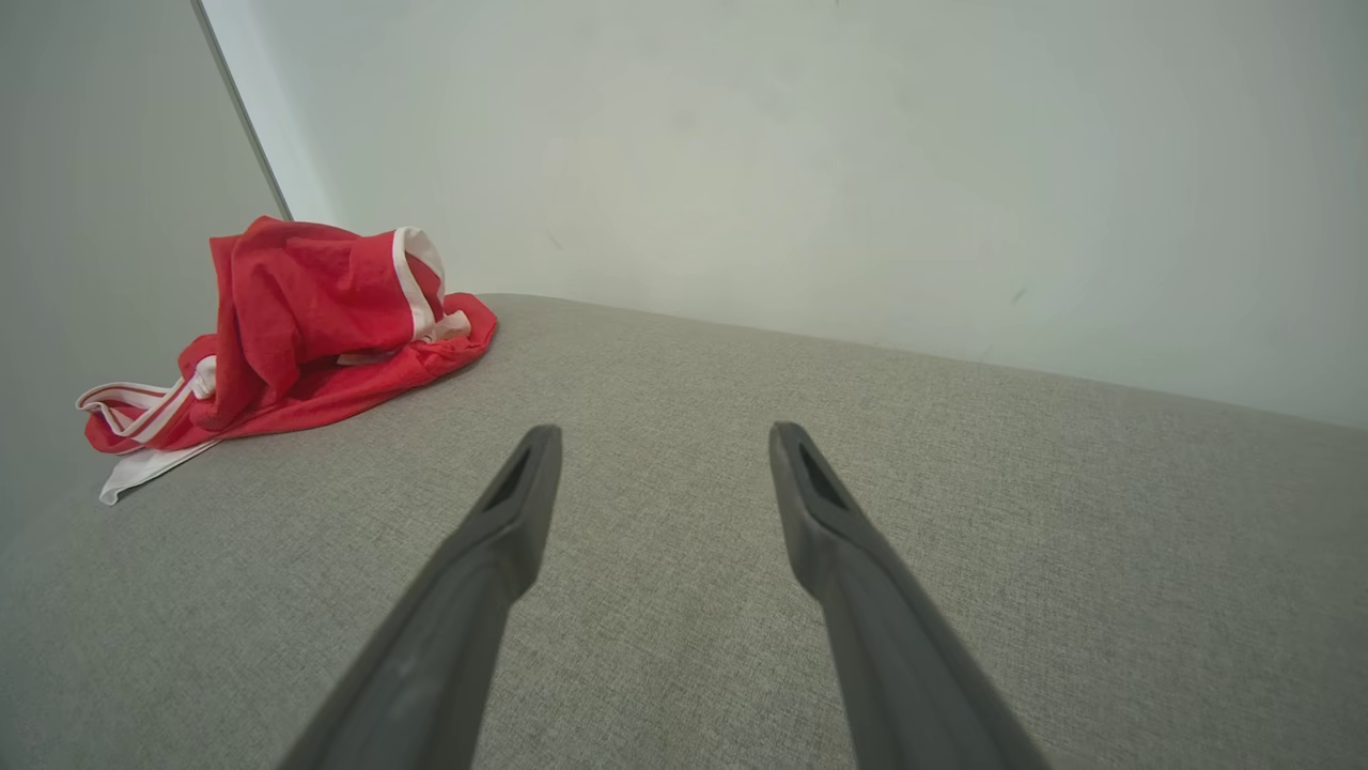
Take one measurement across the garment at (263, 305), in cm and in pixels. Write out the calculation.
Physical size ~ 13.8 cm
Endpoints: (240, 235), (305, 427)
Size in pixels = sqrt((305 - 240)**2 + (427 - 235)**2) = 203 px
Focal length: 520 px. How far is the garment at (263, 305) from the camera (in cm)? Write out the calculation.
Depth = focal length * physical size / size in pixels = 520 * 13.8 / 203 = 35.3 cm
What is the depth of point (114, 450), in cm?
36.9
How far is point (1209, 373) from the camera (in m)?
0.400
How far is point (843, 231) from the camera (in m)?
0.500
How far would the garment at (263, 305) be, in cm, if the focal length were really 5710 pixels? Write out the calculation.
Depth = focal length * physical size / size in pixels = 5710 * 13.8 / 203 = 388.2 cm
